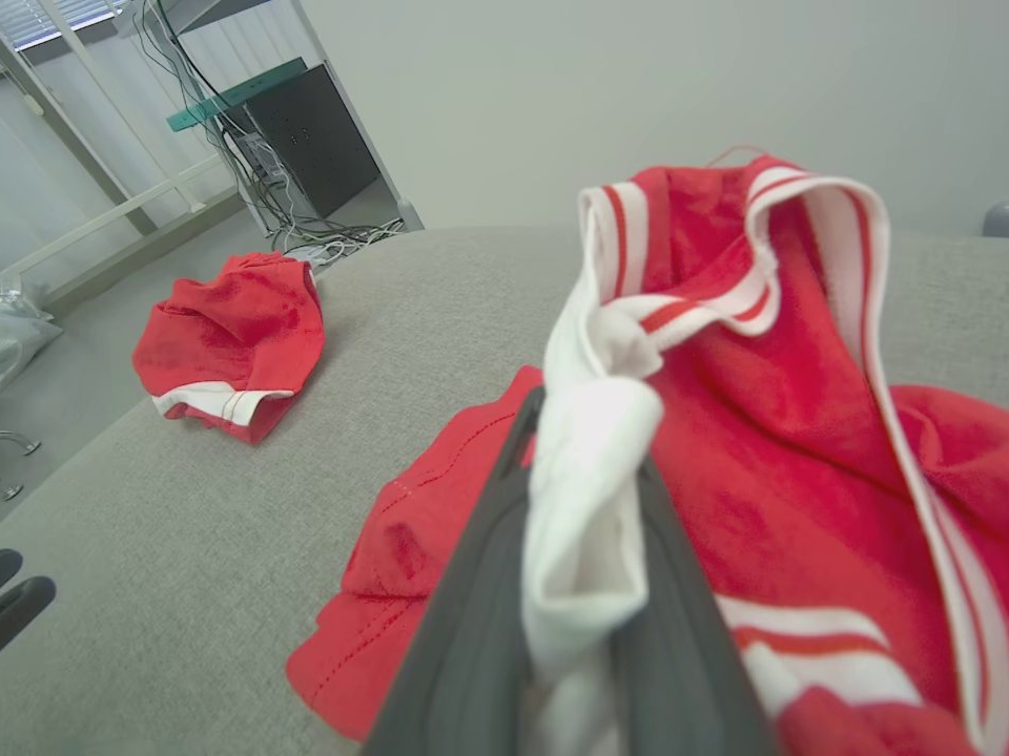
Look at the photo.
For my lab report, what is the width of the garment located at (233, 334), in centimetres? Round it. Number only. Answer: 11
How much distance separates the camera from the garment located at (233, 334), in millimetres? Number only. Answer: 337
